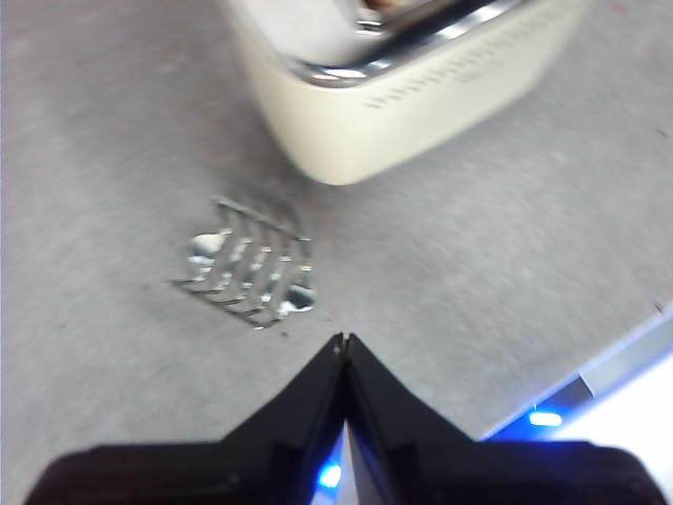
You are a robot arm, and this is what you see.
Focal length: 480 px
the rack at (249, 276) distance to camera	0.410 m
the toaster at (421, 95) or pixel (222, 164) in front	The toaster at (421, 95)
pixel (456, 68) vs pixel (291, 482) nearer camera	Pixel (291, 482)
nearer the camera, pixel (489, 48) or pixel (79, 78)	Pixel (489, 48)
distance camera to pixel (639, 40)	0.464 m
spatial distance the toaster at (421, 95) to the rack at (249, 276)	0.207 m
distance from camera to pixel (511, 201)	0.428 m
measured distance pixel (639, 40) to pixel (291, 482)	0.549 m
